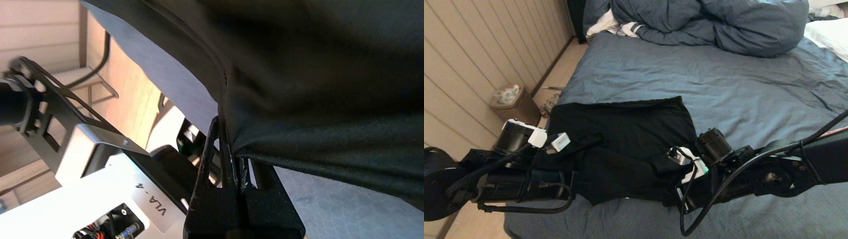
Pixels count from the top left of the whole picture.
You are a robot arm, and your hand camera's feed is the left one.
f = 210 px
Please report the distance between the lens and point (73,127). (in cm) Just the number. 38.2
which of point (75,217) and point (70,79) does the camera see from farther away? point (70,79)
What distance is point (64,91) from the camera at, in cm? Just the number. 40.0
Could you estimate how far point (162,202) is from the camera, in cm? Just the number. 32.9
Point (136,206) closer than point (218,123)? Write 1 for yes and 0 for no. 0
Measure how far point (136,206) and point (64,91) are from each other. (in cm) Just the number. 26.3
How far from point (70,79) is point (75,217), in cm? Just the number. 129.8
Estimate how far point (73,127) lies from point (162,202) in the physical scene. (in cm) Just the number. 21.4
